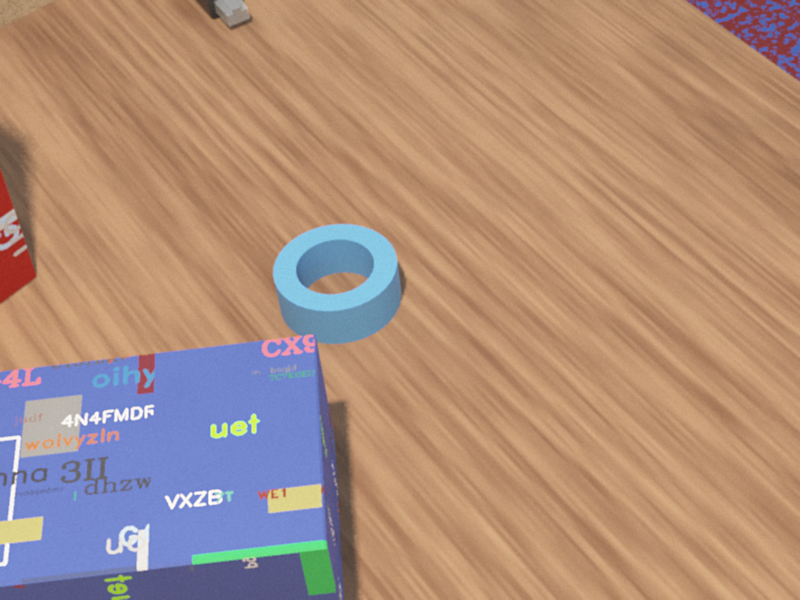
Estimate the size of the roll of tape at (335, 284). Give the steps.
Physical span ≈ 4.9 cm
Endpoints: (278, 296), (398, 272)
Apparent span = √((398 - 278)² + (296 - 272)²) = 122 px
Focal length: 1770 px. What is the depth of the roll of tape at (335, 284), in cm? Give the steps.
Depth = focal length × physical span / apparent span = 1770 × 4.9 / 122 = 71.1 cm
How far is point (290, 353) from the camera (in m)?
0.628
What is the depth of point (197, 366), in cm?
62.8
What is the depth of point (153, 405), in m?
0.617
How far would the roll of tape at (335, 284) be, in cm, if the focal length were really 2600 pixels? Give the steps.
Depth = focal length × physical span / apparent span = 2600 × 4.9 / 122 = 104.4 cm
